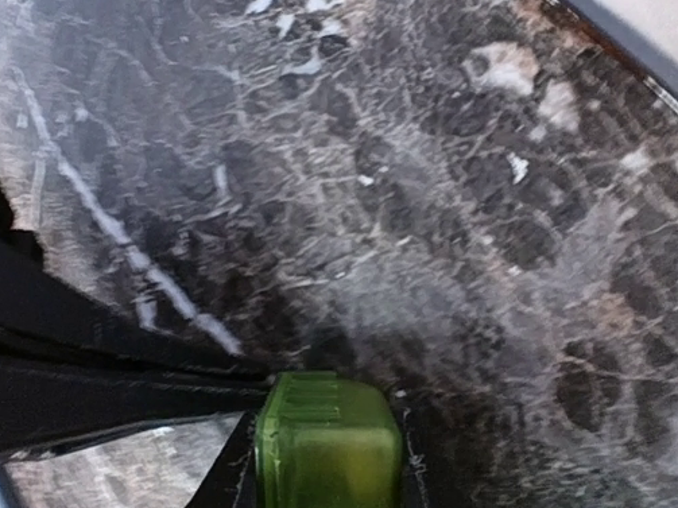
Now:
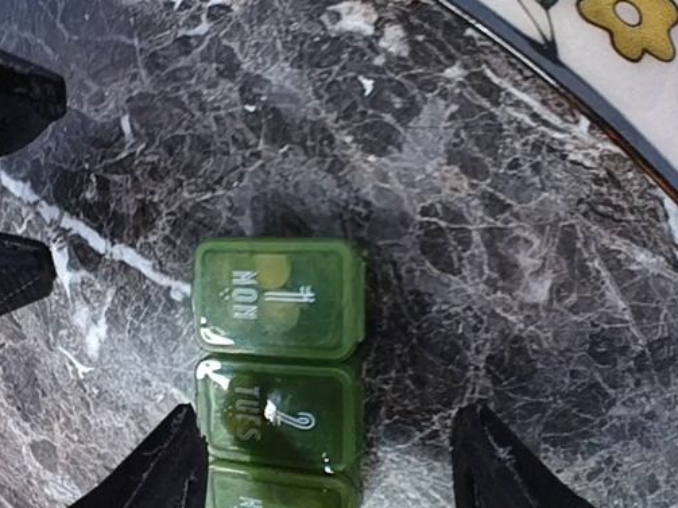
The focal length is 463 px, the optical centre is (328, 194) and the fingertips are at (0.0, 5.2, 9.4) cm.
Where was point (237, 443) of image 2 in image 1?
out of view
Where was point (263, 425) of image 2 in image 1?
out of view
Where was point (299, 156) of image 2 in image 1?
[423, 254]
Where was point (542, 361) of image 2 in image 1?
out of view
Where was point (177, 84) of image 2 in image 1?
[280, 135]
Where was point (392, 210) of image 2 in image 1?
[530, 342]
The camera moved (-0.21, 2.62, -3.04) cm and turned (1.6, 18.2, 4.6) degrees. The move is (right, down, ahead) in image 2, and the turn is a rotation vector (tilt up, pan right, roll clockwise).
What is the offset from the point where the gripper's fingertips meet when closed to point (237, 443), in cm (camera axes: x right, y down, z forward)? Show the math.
In image 1: out of view, so can't triangulate
Depth by eye ≈ 10.2 cm
Right of the camera ≈ -2.2 cm
Down from the camera ≈ 6.2 cm
Offset = (right, down, depth) − fingertips = (-2.2, 6.2, 10.2) − (0.0, 5.2, 9.4) = (-2.2, 1.0, 0.8) cm
Would closing now pinch that exact spot? maybe
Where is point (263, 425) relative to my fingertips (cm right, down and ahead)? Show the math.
In image 1: out of view, so can't triangulate
Depth by eye ≈ 10.1 cm
Right of the camera ≈ -1.6 cm
Down from the camera ≈ 5.5 cm
Offset = (right, down, depth) − fingertips = (-1.6, 5.5, 10.1) − (0.0, 5.2, 9.4) = (-1.6, 0.3, 0.7) cm
Would closing now pinch that exact spot? maybe
